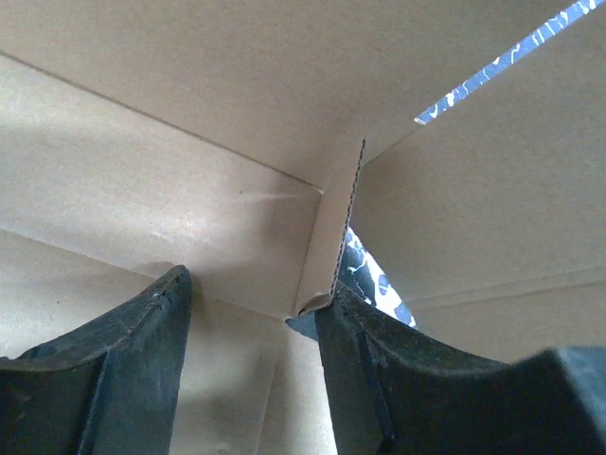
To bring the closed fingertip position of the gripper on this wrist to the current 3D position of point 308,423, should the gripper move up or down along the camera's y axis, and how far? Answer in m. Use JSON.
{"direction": "down", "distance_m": 0.053}

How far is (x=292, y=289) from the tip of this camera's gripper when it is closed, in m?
0.020

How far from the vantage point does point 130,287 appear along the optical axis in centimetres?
13.5

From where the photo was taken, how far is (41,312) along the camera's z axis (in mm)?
119

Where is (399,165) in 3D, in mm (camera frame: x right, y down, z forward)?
(32, -21, 145)

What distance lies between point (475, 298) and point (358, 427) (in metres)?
0.084

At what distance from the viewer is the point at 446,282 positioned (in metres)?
0.159

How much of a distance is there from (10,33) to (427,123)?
0.444ft

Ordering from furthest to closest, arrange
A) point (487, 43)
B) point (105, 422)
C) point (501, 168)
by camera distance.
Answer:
point (501, 168) > point (487, 43) > point (105, 422)

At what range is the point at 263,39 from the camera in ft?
0.360

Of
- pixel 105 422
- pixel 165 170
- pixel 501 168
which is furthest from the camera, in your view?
pixel 165 170

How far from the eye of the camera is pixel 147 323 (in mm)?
91

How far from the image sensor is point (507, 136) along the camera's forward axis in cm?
11.9

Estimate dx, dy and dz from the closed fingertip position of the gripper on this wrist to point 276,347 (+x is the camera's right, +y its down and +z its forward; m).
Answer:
(0.009, 0.025, 0.004)

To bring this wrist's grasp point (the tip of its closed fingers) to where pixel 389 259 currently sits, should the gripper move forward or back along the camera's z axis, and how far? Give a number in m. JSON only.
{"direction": "forward", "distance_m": 0.024}

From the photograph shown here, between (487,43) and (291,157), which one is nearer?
(487,43)

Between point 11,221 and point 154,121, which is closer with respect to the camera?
point 11,221

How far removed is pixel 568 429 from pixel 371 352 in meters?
0.047

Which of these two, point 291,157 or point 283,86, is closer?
point 283,86

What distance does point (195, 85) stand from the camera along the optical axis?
12.9 cm

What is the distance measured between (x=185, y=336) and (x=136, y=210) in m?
0.047

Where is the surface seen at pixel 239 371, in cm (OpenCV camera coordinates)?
(-2.3, 5.1, 14.3)

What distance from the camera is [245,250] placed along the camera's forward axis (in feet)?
0.509

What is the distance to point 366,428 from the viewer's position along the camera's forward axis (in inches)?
3.17

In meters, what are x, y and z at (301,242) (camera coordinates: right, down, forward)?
(-0.001, 0.006, 0.166)

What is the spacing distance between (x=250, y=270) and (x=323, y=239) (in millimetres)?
30

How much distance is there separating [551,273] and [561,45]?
2.53 inches
